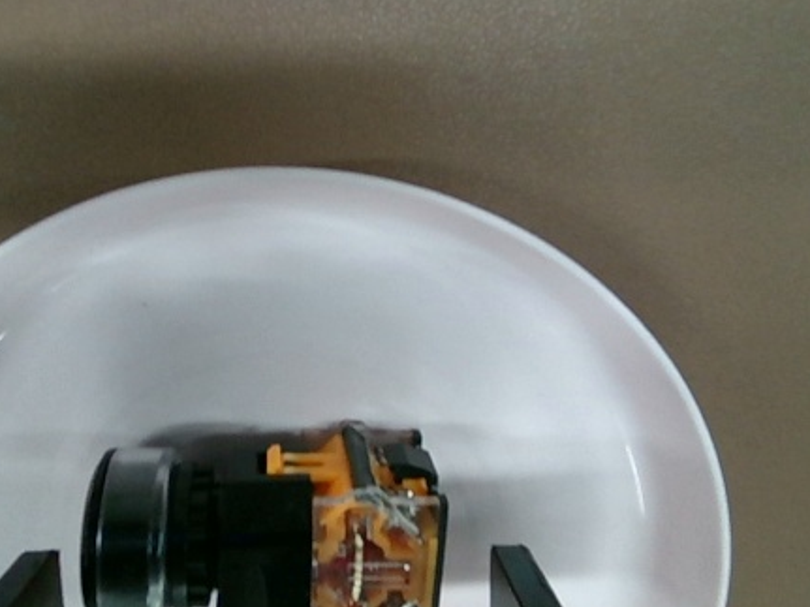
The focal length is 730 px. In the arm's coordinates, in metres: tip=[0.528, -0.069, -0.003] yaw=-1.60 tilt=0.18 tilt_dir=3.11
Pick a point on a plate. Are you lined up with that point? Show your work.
Plate: at (188, 307)
Spot straight below the gripper: (275, 560)
Error right in the picture ≈ -0.015 m
Error up in the picture ≈ 0.061 m
Picture right, in the arm's axes = (cos(yaw), sin(yaw)) = (cos(-1.60), sin(-1.60)) = (-0.029, -1.000)
Picture up, in the arm's axes = (-sin(yaw), cos(yaw)) = (1.000, -0.029)
Move = error right * picture right + error up * picture up = -0.015 * (-0.029, -1.000) + 0.061 * (1.000, -0.029) = (0.061, 0.013) m
Goal = tip + move = (0.528, -0.069) + (0.061, 0.013) = (0.589, -0.056) m
Length of the move = sqrt(0.061^2 + 0.013^2) = 0.062 m
Lined up (within 0.02 m)? 0.062 >= 0.02, so no
